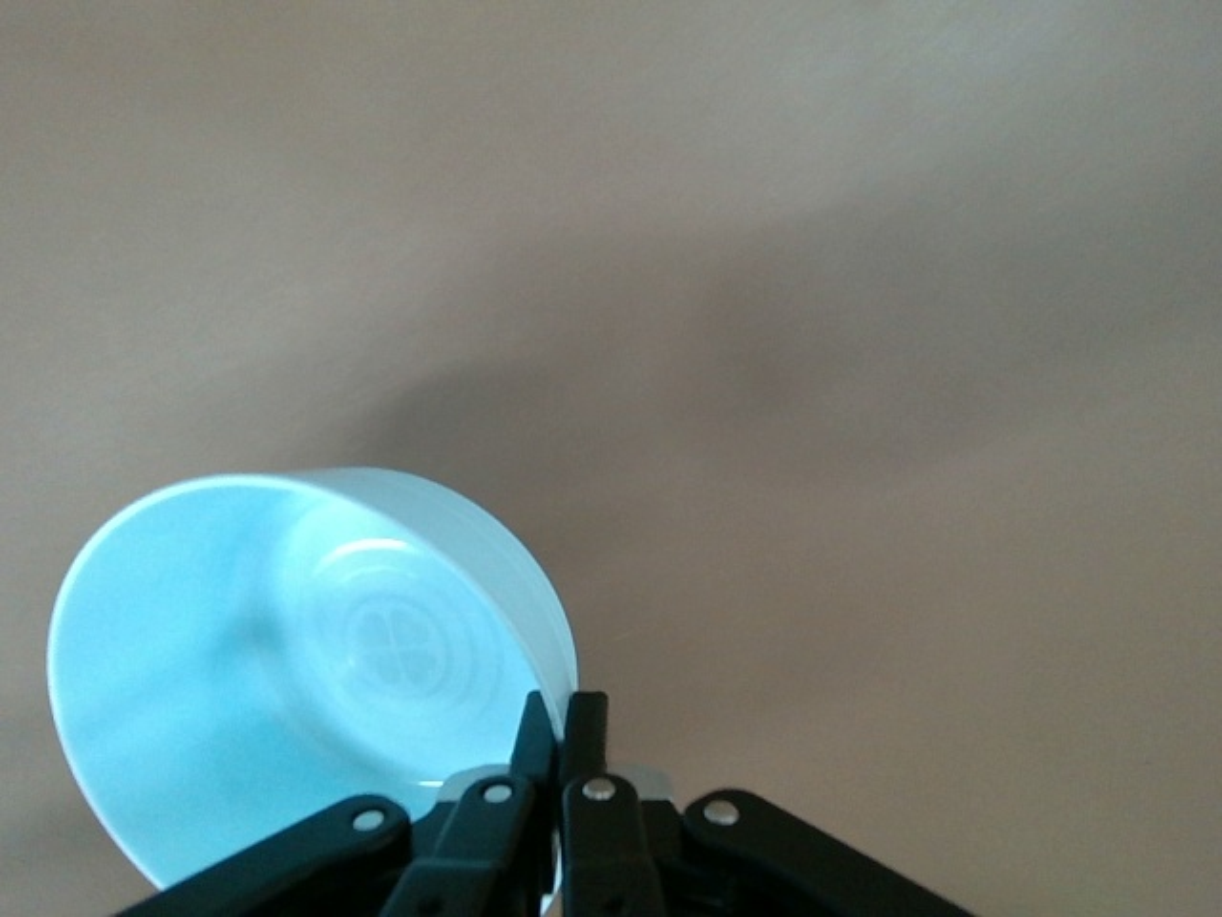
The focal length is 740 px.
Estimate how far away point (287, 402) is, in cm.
37.7
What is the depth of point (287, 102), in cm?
32.4
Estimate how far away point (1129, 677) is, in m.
0.368
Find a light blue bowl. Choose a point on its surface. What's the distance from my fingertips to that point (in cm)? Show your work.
Where the fingertips would meet: at (567, 730), depth ≈ 16.4 cm
Light blue bowl: at (281, 644), depth ≈ 19.7 cm
Forward = object depth - fingertip depth = 19.7 - 16.4 = 3.3 cm
Right of the fingertips ≈ -7.9 cm
Down from the fingertips ≈ -1.1 cm
Total distance = √(forward² + right² + down²) = √(3.3² + (-7.9)² + (-1.1)²) = 8.6 cm
